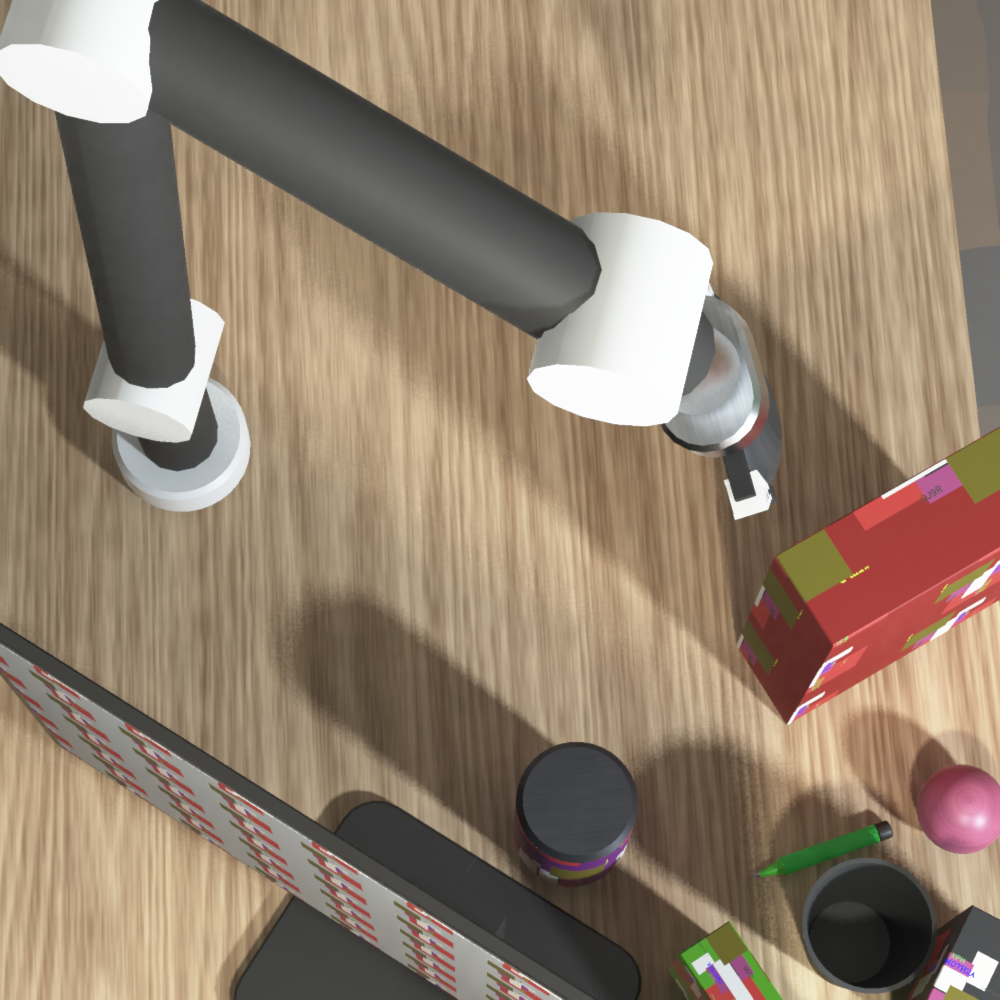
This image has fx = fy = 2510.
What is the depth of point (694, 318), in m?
1.11
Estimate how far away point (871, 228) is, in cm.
174.2
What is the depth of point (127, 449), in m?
1.65
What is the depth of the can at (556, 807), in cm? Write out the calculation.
Actual size ~ 7.2 cm
Endpoints: (516, 794), (630, 832)
Size in the image = sqrt((630 - 516)**2 + (832 - 794)**2) = 120 px
Distance from the camera = focal length * actual size / size in the image = 2510 * 7.2 / 120 = 150.6 cm
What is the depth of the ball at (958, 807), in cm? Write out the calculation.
Actual size ~ 5.6 cm
Endpoints: (958, 764), (958, 853)
Size in the image = 853 - 764 = 89 px
Distance from the camera = focal length * actual size / size in the image = 2510 * 5.6 / 89 = 157.9 cm
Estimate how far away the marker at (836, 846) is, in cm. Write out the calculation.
Actual size ~ 9.5 cm
Endpoints: (752, 877), (890, 828)
Size in the image = sqrt((890 - 752)**2 + (877 - 828)**2) = 146 px
Distance from the camera = focal length * actual size / size in the image = 2510 * 9.5 / 146 = 163.3 cm
